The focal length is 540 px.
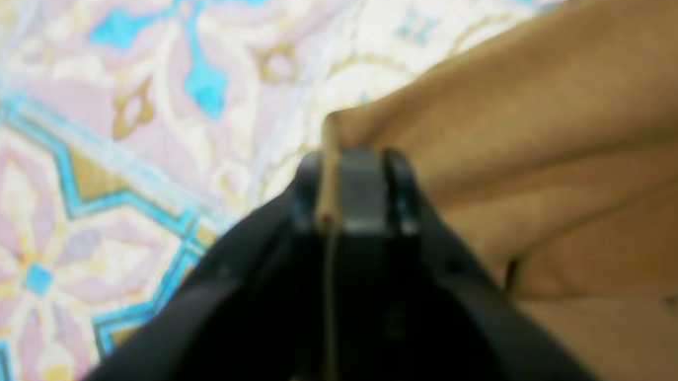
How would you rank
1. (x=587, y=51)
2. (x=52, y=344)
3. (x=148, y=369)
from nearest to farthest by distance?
(x=148, y=369) → (x=587, y=51) → (x=52, y=344)

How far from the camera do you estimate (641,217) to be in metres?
0.131

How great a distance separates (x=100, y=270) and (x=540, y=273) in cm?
12.2

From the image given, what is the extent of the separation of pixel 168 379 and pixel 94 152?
0.370ft

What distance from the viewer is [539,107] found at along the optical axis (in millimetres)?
128

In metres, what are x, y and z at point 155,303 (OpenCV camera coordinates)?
(-0.052, 0.032, 0.152)

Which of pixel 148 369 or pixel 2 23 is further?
pixel 2 23

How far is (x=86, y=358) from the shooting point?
6.01 inches

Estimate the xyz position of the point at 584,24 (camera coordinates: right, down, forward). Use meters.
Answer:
(0.059, -0.040, 0.128)

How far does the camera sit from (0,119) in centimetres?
16.3

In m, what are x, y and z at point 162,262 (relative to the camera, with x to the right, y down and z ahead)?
(-0.050, 0.021, 0.153)

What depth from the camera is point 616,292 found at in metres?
0.131

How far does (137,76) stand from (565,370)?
0.140m

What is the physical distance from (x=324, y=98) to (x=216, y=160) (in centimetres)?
3.5

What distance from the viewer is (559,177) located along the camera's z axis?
0.131 m

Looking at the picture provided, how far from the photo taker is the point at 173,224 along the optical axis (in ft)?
0.506

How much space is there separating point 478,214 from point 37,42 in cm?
13.8

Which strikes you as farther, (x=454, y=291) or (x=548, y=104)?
(x=548, y=104)

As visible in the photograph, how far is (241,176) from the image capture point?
154mm

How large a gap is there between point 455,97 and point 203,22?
0.077 metres

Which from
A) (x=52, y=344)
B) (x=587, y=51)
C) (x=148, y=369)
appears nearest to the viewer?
(x=148, y=369)

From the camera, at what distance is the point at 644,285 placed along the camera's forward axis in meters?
0.130

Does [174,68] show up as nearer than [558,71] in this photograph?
No
